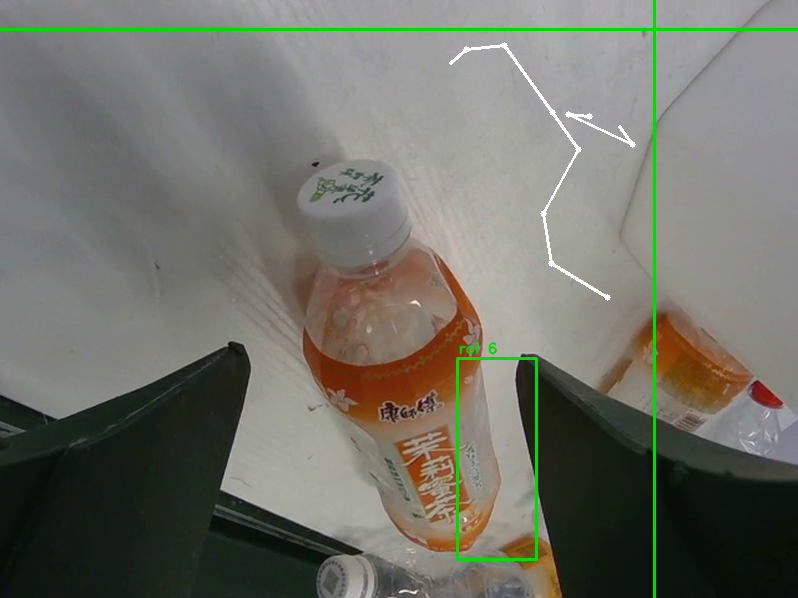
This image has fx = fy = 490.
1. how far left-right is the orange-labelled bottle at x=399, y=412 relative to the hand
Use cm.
Right 0.6 centimeters.
